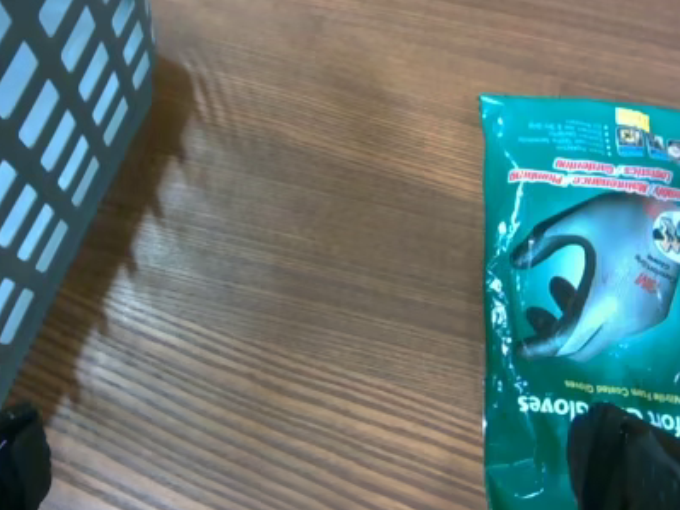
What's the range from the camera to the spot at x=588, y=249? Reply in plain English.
The spot at x=588, y=249 sits about 31.1 cm away.
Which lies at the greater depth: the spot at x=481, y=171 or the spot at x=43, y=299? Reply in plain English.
That's the spot at x=481, y=171.
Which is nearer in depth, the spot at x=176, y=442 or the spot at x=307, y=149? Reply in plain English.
The spot at x=176, y=442, I think.
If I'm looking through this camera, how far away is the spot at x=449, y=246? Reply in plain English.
Somewhere near 32.7 cm.
